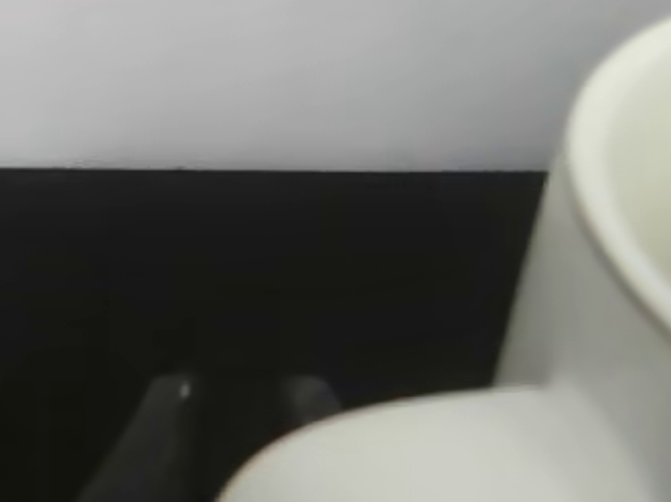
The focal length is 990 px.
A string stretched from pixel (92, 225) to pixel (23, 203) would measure 19 millimetres.
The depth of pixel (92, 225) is 212 millimetres.
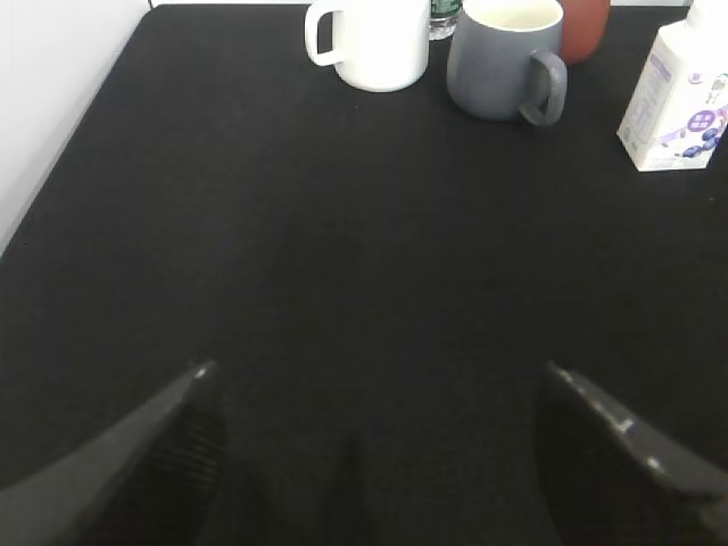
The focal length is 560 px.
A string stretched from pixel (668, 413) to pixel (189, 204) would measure 332 millimetres.
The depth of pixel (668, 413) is 301 millimetres.
